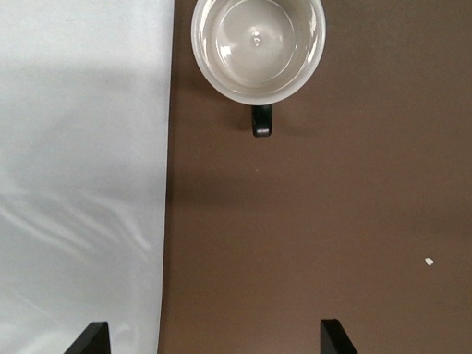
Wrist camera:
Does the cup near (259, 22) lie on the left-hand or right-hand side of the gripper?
right
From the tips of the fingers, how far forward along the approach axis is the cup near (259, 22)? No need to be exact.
around 18 centimetres
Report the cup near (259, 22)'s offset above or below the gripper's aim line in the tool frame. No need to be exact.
up 20 centimetres
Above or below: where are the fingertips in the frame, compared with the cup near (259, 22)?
below
